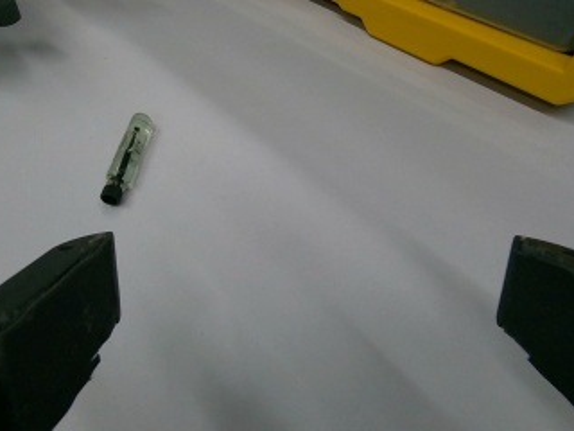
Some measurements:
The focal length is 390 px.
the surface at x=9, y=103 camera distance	21 cm.
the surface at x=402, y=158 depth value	18 cm.
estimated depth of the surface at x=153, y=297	14 cm.
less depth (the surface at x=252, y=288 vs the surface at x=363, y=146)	The surface at x=252, y=288.
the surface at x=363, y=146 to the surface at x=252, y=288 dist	9 cm.
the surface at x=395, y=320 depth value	14 cm.
